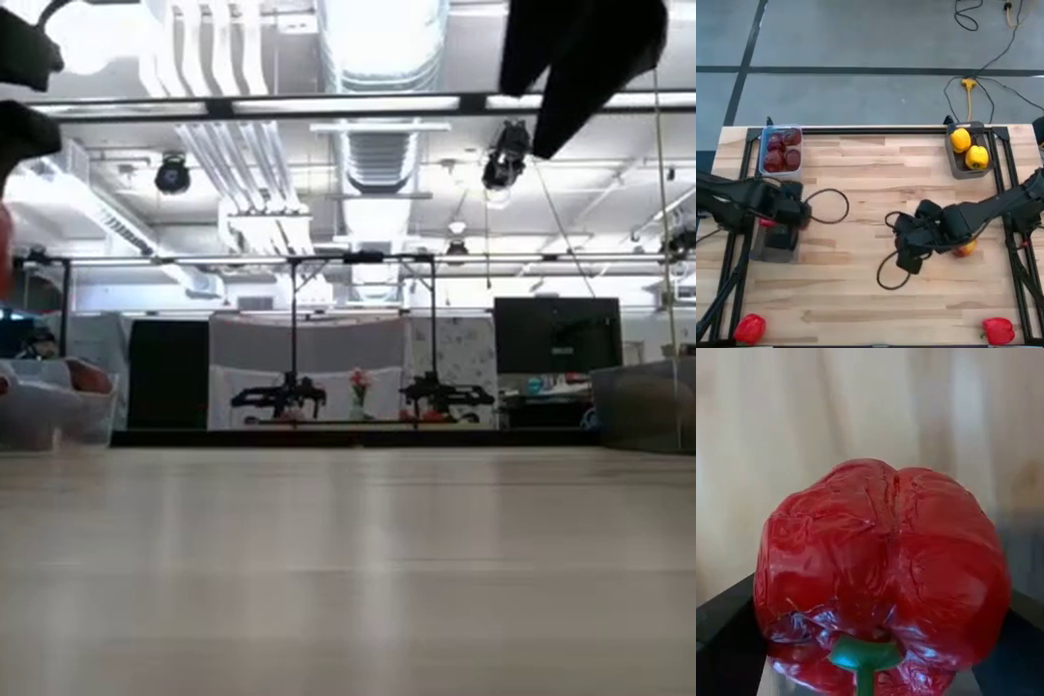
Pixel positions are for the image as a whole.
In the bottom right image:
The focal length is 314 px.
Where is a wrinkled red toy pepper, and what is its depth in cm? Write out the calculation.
Pixel: (882, 575)
Opposite edges: (754, 577), (1009, 577)
Apparent size = 1009 - 754 = 255 px
Physical size ≈ 6.2 cm
Depth = focal length * physical size / apparent size = 314 * 6.2 / 255 = 7.6 cm
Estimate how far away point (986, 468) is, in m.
0.211
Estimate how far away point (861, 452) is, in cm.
22.5
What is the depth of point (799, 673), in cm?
9.1
